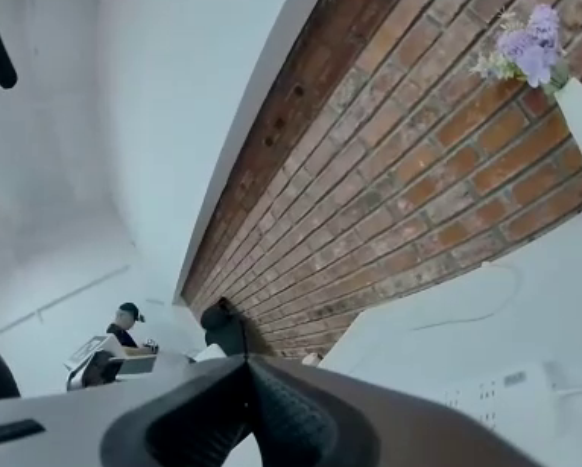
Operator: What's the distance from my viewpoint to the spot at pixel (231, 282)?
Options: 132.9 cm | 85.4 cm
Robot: 132.9 cm
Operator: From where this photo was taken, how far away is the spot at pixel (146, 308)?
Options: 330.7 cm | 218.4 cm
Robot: 218.4 cm
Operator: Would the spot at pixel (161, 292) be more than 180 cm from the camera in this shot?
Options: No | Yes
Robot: Yes
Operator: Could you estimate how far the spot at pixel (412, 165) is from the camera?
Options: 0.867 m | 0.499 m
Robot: 0.499 m
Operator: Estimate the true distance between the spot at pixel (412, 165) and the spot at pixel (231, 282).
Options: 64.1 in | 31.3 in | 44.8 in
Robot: 44.8 in
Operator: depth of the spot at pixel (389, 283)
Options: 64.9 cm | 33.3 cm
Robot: 64.9 cm
